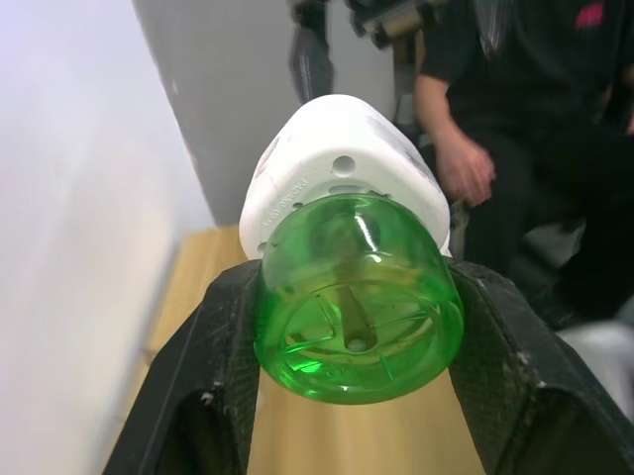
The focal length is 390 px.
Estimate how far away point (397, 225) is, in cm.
8.3
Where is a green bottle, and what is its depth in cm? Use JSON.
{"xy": [360, 316], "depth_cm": 7.6}
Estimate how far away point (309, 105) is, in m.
0.113
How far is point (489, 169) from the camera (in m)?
0.792
